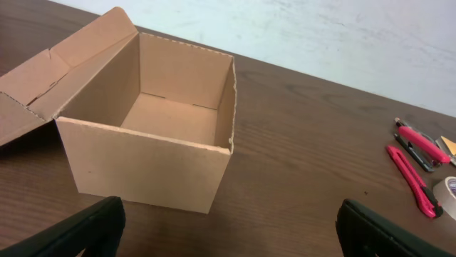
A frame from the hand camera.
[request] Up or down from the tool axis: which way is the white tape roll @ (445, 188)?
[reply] down
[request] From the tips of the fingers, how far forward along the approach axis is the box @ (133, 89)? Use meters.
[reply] 0.257 meters
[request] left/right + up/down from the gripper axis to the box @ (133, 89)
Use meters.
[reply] left by 0.140 meters, then down by 0.025 meters
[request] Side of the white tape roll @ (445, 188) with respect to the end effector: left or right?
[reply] right
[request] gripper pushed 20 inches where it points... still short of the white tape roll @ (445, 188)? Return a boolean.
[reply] false
